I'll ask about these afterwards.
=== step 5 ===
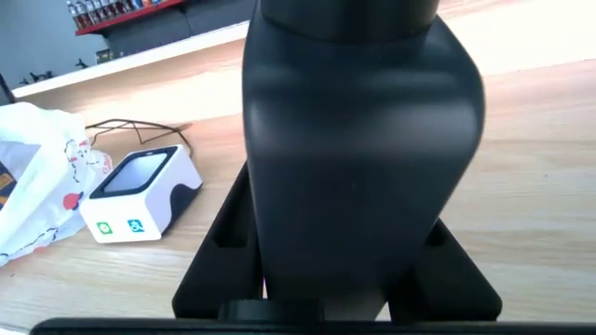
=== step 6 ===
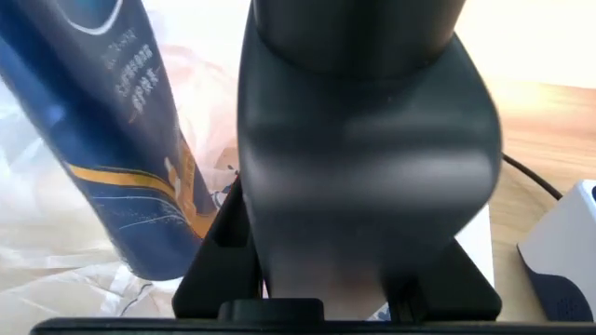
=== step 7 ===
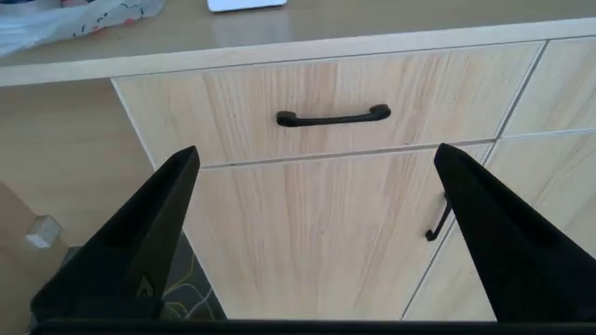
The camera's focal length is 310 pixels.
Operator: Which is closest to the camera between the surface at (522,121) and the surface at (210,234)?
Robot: The surface at (522,121), it seems.
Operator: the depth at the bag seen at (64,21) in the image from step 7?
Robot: 0.218m or so.
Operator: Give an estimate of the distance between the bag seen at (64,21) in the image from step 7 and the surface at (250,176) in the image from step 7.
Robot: About 0.227m, straight-line.
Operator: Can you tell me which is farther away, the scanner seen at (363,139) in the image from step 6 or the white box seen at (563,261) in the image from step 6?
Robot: The white box is the more distant one.
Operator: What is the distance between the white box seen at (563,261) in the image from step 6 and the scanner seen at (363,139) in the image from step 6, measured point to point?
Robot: 0.211m or so.
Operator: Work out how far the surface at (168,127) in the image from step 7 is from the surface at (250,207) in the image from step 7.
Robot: Roughly 0.164m in a straight line.
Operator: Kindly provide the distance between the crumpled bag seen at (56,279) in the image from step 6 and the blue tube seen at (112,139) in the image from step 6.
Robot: Just about 0.133m.
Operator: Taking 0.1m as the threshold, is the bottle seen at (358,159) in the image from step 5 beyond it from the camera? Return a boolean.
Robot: False
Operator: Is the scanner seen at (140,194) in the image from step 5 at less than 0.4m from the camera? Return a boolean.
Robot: True
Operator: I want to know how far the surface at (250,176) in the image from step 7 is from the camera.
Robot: Somewhere near 0.377m.
